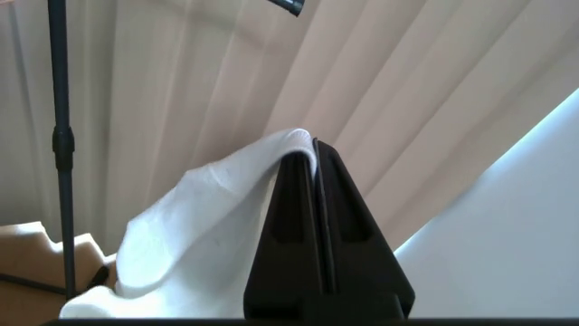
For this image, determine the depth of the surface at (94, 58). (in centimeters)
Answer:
70.6 cm
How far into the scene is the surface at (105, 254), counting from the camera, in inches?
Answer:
45.4 in
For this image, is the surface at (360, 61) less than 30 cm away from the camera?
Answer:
no
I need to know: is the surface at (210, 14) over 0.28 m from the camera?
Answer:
yes
